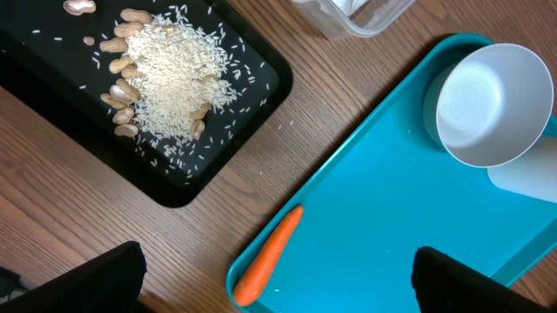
Aligning the claw with the black tray at x=49, y=64 in the tool frame takes 0.23 m to the left and 0.03 m up.
To center the carrot at x=250, y=286 on the tool axis, the gripper moves 0.03 m to the left and 0.20 m down.
To be level with the carrot at x=250, y=286, the gripper must still advance 0.15 m.
